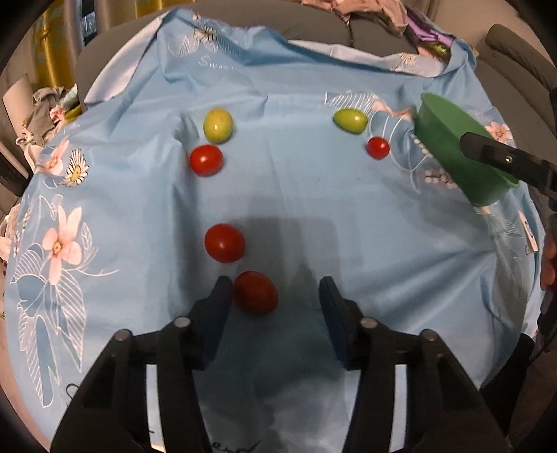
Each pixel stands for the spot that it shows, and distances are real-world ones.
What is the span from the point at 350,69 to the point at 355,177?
17.77 inches

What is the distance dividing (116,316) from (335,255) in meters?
0.178

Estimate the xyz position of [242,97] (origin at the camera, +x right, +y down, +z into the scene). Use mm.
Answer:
(-46, -163, 227)

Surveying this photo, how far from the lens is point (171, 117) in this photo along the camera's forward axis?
7.63 inches

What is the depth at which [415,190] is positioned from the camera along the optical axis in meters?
0.204

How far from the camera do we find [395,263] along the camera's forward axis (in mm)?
158

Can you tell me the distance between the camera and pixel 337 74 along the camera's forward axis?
15.41 inches

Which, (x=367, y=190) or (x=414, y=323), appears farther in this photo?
(x=367, y=190)

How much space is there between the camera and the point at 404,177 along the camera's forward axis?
0.216 m

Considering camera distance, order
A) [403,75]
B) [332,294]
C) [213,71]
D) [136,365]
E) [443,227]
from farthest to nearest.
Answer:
1. [403,75]
2. [213,71]
3. [443,227]
4. [332,294]
5. [136,365]

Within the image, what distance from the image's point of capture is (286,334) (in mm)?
125

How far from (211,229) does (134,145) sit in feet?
0.504

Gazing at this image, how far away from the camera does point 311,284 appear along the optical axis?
147mm

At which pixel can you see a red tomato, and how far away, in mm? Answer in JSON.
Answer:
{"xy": [256, 293], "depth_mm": 122}

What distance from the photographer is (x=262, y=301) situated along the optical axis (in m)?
0.121

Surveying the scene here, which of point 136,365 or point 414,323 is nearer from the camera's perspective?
point 136,365

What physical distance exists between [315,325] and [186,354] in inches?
3.56

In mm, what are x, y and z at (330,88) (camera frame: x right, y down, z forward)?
(96, -263, 332)

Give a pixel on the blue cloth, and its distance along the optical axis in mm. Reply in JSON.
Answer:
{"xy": [296, 195], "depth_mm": 190}
